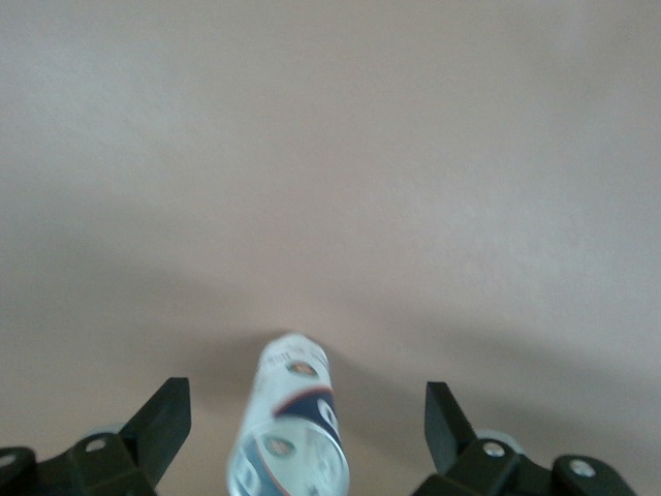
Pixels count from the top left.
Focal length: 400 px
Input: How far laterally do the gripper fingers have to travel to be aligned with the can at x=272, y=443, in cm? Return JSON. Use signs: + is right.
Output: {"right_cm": -3.0}
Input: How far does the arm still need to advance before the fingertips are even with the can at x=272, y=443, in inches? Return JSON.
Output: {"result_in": 3.4}
